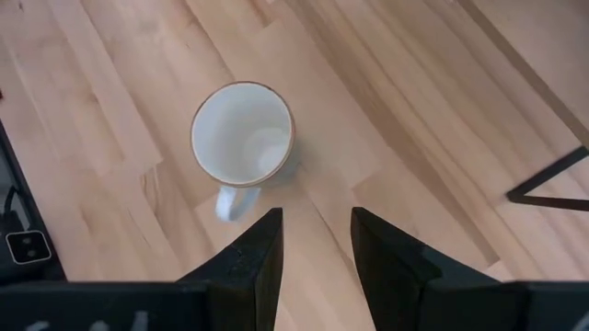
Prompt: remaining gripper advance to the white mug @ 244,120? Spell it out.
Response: two hundred twelve millimetres

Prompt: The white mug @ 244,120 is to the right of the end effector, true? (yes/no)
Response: no

